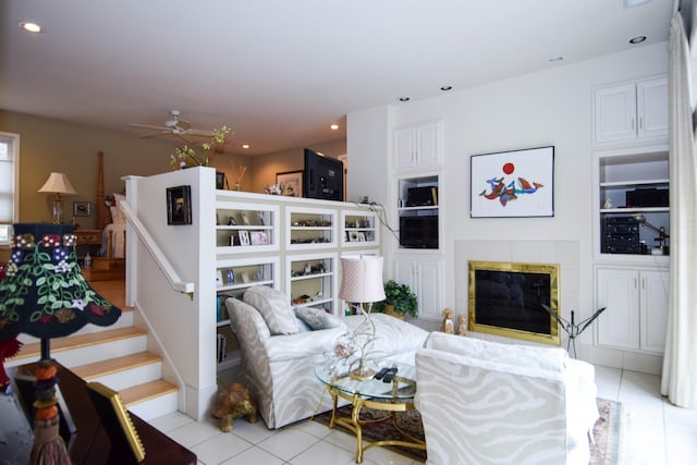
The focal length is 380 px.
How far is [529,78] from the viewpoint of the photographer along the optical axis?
4.21 metres

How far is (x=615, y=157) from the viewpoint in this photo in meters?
3.79

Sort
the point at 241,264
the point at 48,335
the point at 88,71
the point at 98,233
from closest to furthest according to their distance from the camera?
the point at 48,335 < the point at 241,264 < the point at 88,71 < the point at 98,233

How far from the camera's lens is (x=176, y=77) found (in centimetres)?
424

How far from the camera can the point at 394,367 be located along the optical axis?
8.48ft

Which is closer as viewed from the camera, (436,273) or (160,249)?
(160,249)

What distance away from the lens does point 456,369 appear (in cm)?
185

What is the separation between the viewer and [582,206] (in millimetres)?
3922

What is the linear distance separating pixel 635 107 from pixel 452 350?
10.8ft

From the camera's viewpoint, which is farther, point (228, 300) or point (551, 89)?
point (551, 89)

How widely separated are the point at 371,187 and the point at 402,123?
0.95 meters

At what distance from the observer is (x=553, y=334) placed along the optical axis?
4082 millimetres

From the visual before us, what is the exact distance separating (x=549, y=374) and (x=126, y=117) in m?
6.30

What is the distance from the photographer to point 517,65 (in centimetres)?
400

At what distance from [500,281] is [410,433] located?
7.89 feet

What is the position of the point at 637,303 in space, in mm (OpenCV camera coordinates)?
(2773, 679, 3658)

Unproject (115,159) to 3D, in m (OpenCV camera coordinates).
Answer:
(-4.04, -1.27, 6.62)

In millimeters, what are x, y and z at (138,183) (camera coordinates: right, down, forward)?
(-1942, -454, 3533)

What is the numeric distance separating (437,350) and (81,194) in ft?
21.5

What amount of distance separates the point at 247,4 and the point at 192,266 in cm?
204

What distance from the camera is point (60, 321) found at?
0.82 meters

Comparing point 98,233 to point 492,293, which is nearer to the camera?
point 492,293

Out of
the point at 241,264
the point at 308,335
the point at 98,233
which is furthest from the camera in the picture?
the point at 98,233
